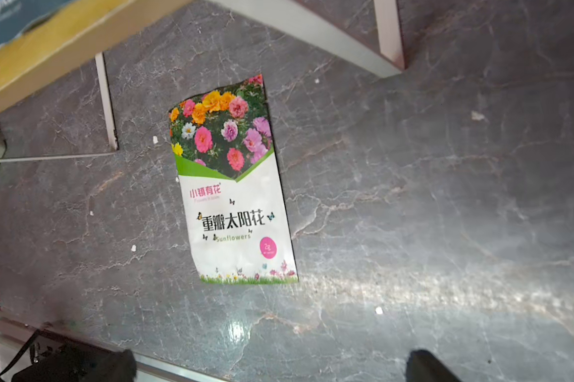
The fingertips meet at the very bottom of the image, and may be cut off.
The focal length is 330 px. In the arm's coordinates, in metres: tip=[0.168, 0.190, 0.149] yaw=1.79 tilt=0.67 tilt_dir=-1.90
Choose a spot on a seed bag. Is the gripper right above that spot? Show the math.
Seed bag: pixel (222, 140)
Spot straight below the gripper: (392, 242)
Error right in the picture ~ -0.133 m
Error up in the picture ~ 0.058 m
Picture right, in the arm's axes = (cos(yaw), sin(yaw)) = (cos(1.79), sin(1.79)) = (-0.217, 0.976)
Picture up, in the arm's axes = (-sin(yaw), cos(yaw)) = (-0.976, -0.217)
Move = error right * picture right + error up * picture up = -0.133 * (-0.217, 0.976) + 0.058 * (-0.976, -0.217) = (-0.028, -0.142) m
Goal = tip + move = (0.168, 0.190) + (-0.028, -0.142) = (0.140, 0.048) m
Length of the move = sqrt((-0.028)**2 + (-0.142)**2) = 0.145 m
Lined up (within 0.02 m)? 0.145 >= 0.02, so no
